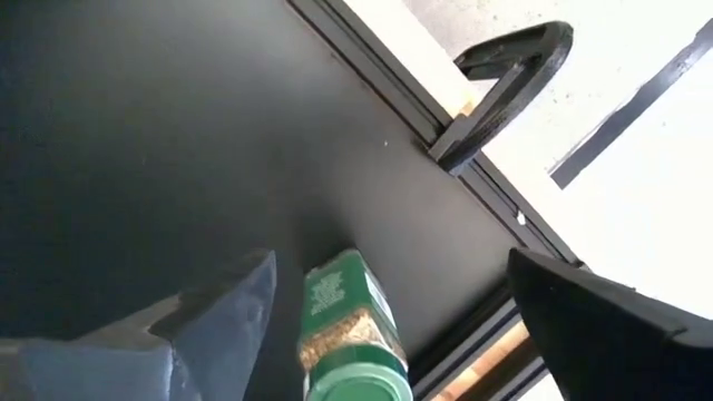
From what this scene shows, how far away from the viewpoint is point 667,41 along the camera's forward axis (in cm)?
84.9

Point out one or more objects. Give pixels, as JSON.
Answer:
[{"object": "round green-lidded glass jar", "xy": [355, 333]}]

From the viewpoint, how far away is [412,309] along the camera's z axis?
254 mm

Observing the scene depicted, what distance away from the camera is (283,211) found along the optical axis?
0.23 m

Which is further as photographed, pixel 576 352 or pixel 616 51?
pixel 616 51

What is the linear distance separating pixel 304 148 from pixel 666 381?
0.627 ft

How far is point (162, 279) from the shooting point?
231mm

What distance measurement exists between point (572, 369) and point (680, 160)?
109.8 centimetres

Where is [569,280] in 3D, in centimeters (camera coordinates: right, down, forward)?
(4.6, 1.7, 8.0)

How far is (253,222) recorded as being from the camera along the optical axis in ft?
0.74

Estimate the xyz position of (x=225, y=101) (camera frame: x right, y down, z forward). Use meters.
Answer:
(-0.077, -0.059, 0.207)

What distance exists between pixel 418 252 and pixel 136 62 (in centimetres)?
20.1

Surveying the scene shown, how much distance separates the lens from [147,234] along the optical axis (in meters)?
0.22

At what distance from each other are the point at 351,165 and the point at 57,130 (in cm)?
16.8

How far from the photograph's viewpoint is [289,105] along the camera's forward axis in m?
0.21

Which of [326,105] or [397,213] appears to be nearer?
[326,105]

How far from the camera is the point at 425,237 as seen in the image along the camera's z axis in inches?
9.50

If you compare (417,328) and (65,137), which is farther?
(417,328)
